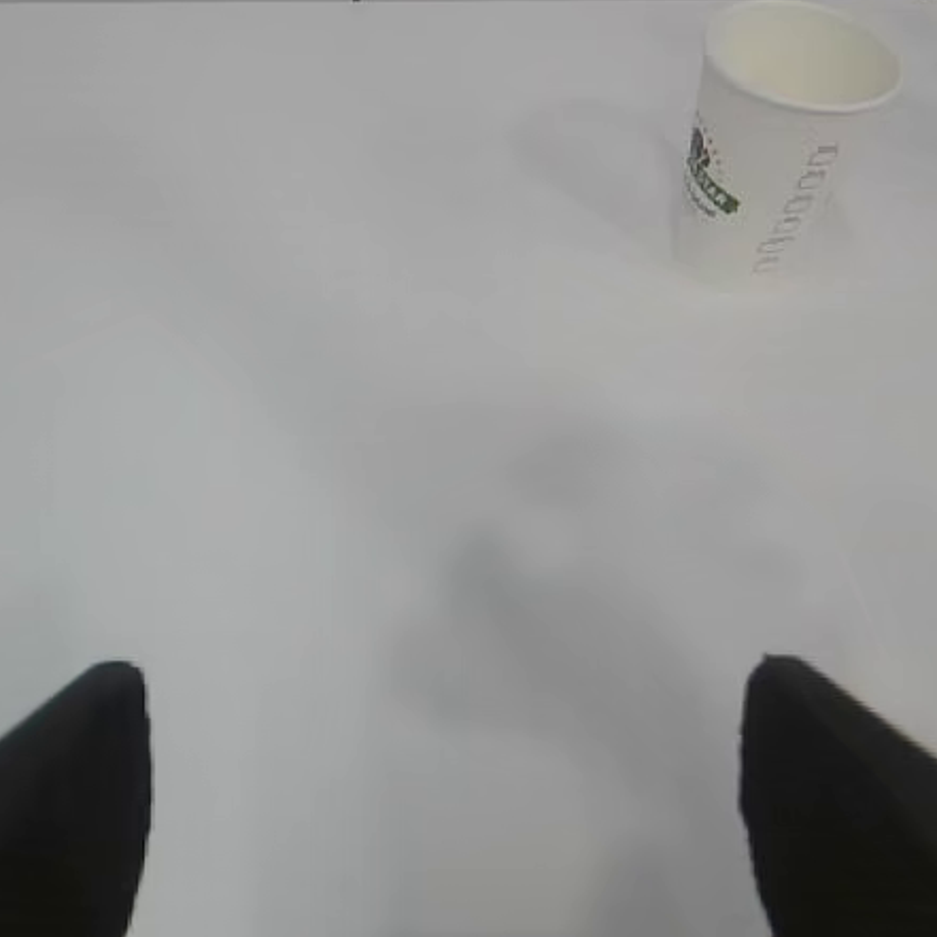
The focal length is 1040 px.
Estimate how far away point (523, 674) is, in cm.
32.1
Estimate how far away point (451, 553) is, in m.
0.348
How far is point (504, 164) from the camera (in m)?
0.492
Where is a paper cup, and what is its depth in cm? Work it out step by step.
Position in the image: (797, 77)
Edges: (698, 101), (835, 182)
Size in pixels = √((835 − 698)² + (182 − 101)²) = 159 px
Actual size ≈ 6.0 cm
Depth = focal length × actual size / size in pixels = 1040 × 6.0 / 159 = 39.2 cm
